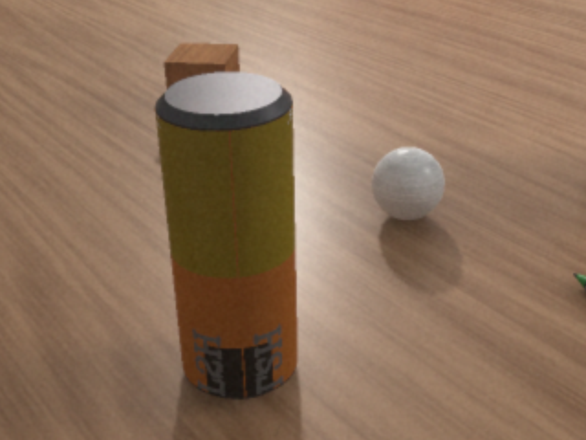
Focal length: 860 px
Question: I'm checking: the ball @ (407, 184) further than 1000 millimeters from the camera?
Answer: No

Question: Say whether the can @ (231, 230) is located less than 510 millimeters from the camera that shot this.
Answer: Yes

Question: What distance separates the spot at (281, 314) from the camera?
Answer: 359 millimeters

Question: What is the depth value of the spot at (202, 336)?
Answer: 358 millimeters

